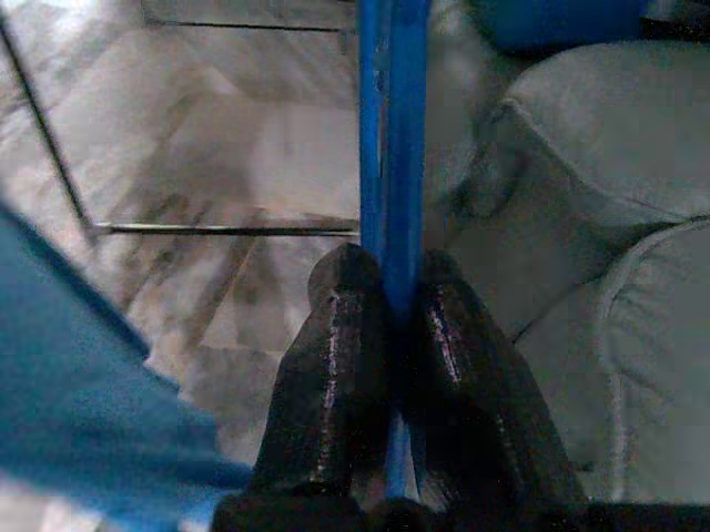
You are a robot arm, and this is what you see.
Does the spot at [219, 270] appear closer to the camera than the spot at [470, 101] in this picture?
No
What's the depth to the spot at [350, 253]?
About 82 mm from the camera.
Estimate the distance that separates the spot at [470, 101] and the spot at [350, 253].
Around 494 mm, point to point.
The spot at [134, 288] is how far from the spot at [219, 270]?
Roughly 158 mm.
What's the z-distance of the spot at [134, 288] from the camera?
Roughly 861 mm from the viewpoint.
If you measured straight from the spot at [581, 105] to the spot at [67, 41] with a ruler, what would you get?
They're about 1177 mm apart.
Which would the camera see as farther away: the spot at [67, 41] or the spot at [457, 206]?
The spot at [67, 41], I'd say.
